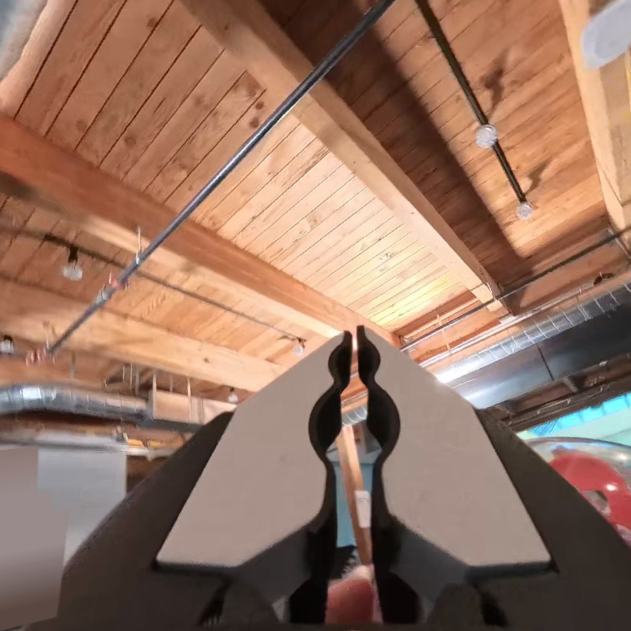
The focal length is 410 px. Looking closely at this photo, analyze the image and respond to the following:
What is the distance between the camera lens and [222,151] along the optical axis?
2.652 metres

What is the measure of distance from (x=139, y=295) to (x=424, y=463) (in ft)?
12.375

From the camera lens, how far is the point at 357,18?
219.6 centimetres

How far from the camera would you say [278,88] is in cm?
201.3

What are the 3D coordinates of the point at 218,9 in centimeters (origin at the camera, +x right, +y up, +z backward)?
(-34.2, 111.0, -176.5)

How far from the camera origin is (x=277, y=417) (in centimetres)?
9.2

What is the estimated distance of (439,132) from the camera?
2.737 meters

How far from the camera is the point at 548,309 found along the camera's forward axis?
3.626 meters

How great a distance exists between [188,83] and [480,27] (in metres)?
1.530

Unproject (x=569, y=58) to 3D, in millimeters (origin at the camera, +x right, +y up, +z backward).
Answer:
(1484, 1447, -2465)

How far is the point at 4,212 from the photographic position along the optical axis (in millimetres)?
2775

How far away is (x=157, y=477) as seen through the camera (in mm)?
78

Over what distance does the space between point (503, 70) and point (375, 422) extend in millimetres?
2961

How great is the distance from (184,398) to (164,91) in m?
2.581

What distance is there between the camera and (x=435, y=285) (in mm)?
4103

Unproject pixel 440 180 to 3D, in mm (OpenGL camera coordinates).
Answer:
(926, 936, -3048)
